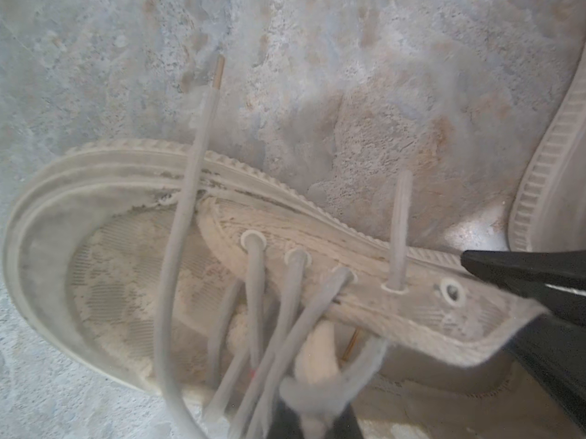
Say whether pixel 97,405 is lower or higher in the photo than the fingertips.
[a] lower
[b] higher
a
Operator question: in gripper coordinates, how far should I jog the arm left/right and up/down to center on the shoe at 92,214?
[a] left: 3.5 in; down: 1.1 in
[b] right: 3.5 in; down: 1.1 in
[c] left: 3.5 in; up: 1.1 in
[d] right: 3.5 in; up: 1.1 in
c
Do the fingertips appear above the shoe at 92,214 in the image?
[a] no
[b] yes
a
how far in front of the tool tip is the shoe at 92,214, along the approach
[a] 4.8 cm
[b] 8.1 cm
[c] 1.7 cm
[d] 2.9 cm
a
